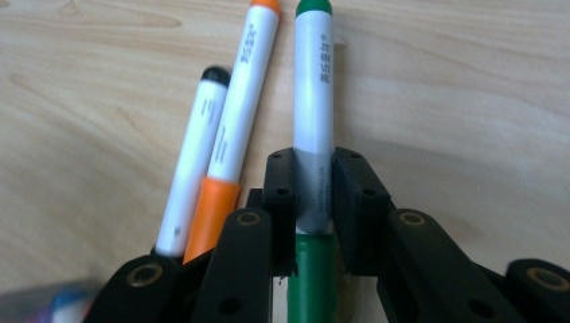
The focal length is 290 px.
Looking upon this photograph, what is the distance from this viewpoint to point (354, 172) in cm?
8.2

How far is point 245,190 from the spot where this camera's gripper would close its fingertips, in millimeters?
38

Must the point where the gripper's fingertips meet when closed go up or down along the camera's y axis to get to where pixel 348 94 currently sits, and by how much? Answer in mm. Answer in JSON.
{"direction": "up", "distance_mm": 35}

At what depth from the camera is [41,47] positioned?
20.8 cm

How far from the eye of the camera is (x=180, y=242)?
13.1 centimetres

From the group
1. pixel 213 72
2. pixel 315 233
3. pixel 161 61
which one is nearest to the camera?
pixel 315 233

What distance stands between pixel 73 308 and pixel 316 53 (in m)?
0.164

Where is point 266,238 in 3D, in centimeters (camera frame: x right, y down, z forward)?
(-0.4, 1.7, 6.4)

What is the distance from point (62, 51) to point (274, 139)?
0.173 m

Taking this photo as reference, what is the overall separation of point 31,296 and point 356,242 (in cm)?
21.1

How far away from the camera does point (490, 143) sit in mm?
107

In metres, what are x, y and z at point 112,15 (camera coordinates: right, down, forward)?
(-0.111, -0.094, 0.187)

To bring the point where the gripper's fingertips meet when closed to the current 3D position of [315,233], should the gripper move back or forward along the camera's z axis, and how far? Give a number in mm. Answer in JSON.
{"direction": "back", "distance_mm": 21}

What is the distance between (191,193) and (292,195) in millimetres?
73

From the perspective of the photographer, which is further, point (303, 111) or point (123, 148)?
point (123, 148)

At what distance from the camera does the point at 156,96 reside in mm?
165

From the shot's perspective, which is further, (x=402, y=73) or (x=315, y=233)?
(x=402, y=73)

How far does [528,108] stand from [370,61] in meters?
0.060

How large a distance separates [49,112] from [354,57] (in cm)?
20.2

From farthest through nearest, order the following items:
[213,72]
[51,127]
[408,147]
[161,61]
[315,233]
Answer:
1. [51,127]
2. [161,61]
3. [213,72]
4. [408,147]
5. [315,233]

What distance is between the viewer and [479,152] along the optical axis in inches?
4.23

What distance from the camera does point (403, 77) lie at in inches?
4.72

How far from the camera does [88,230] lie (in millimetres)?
170

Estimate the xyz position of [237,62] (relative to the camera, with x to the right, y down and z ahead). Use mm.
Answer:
(-21, -45, 132)

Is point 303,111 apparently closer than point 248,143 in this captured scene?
Yes

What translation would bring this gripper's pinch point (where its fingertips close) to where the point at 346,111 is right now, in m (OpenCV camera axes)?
(0.018, -0.028, 0.014)

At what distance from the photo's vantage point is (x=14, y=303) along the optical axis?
182 millimetres
